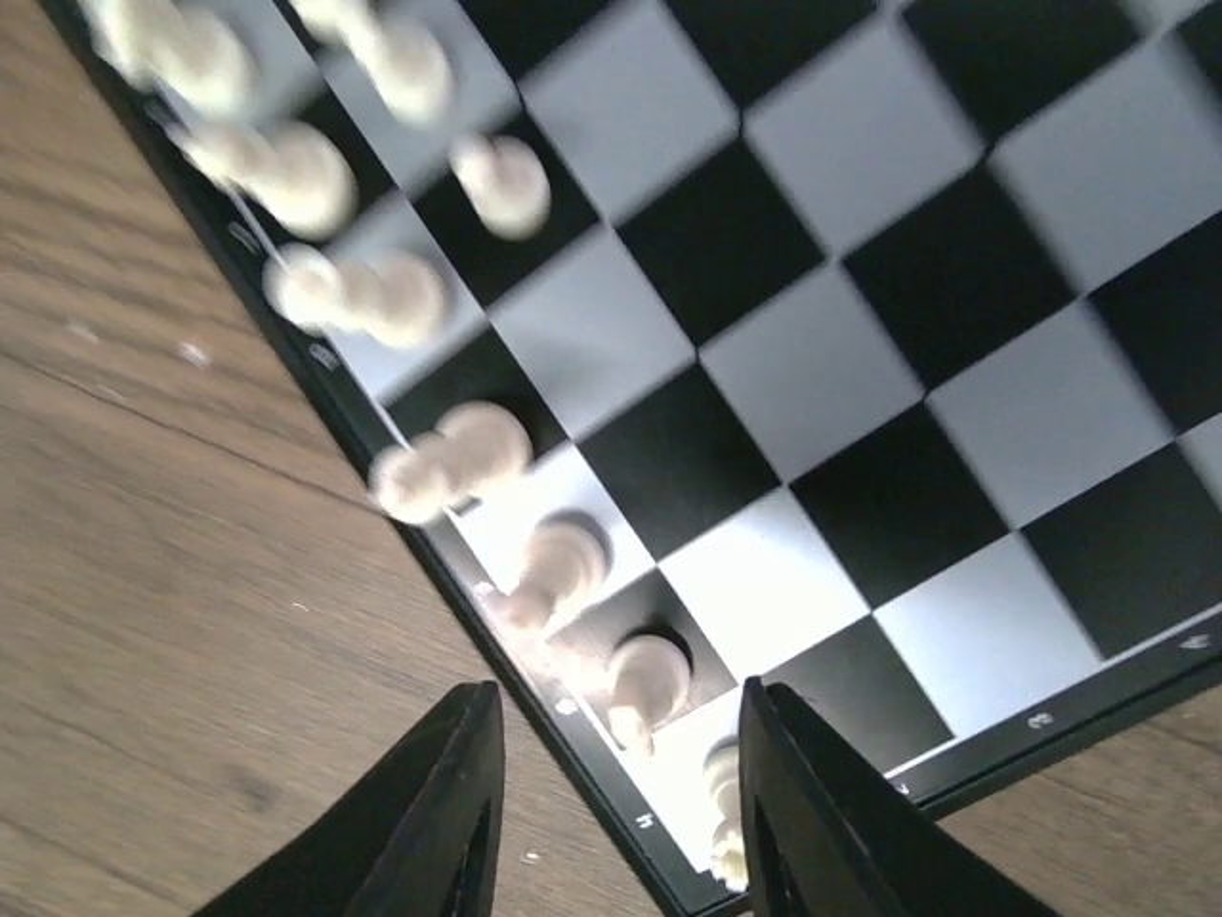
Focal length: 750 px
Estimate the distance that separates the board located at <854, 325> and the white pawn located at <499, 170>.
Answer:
Just about 0.075 metres.
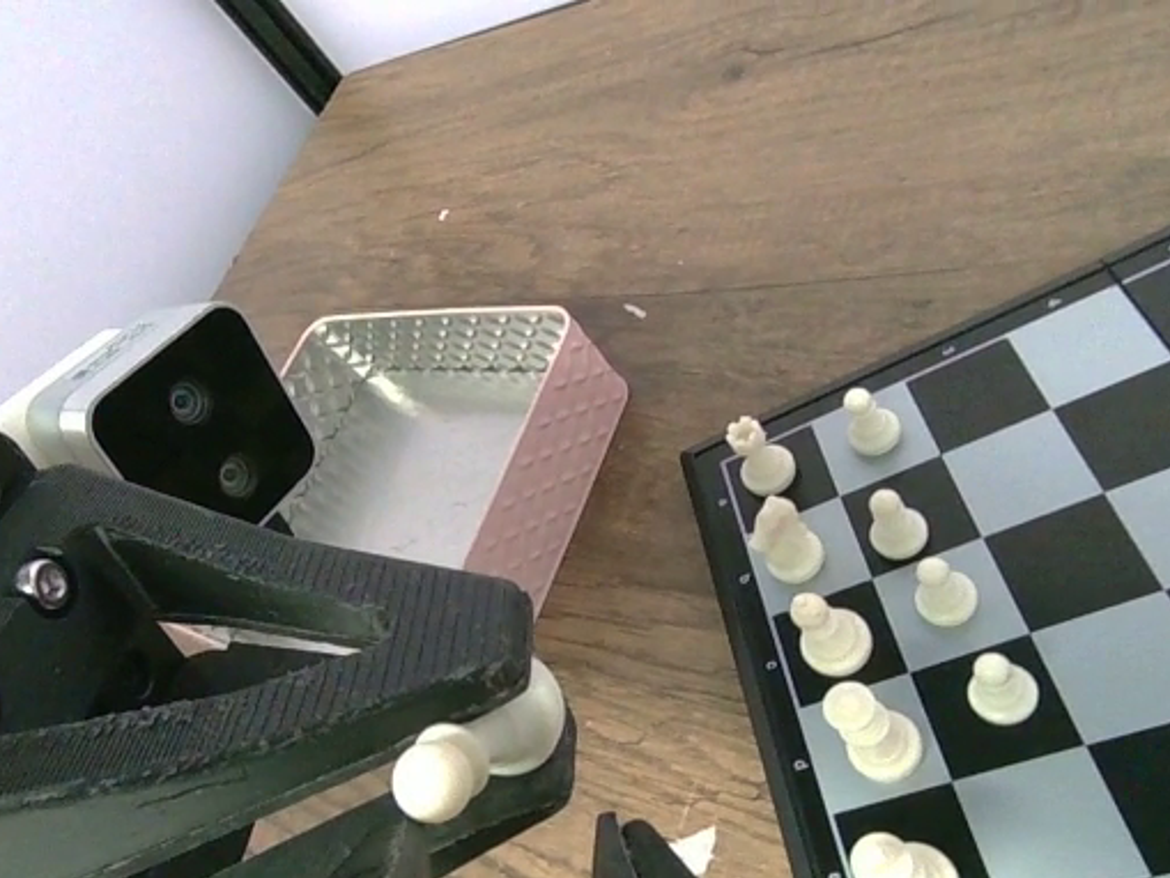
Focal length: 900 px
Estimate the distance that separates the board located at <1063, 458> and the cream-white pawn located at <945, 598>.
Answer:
Just about 0.056 metres.
